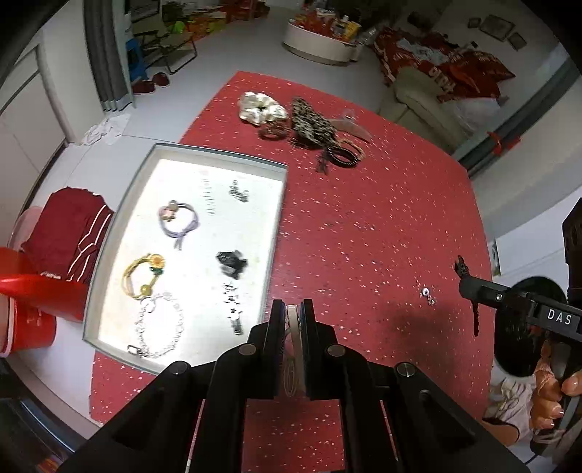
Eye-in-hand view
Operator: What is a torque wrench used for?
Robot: A torque wrench is used to tighten a nut or bolt to a set amount of turning force.
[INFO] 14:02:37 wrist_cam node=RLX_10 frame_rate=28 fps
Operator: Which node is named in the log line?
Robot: The node named in the log line is RLX_10.
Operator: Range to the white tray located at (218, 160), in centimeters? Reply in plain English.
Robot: From where the picture was taken, the white tray located at (218, 160) is about 29.8 cm away.
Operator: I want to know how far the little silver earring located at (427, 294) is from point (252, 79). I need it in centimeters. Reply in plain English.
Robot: The actual distance between the little silver earring located at (427, 294) and point (252, 79) is close to 60.4 cm.
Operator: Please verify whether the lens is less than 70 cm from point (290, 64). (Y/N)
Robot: N
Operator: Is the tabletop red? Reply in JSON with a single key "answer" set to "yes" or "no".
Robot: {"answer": "yes"}
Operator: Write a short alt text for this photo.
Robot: A wide overhead view of a speckled red table with a white tray of jewellery and hair accessories, and robot grippers reaching in.
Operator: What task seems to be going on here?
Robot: Small accessories seem to be getting sorted or moved between the table and a tray by robot grippers.
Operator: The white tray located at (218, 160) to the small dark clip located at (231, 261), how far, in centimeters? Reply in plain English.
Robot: The white tray located at (218, 160) and the small dark clip located at (231, 261) sit about 15.8 cm from each other.
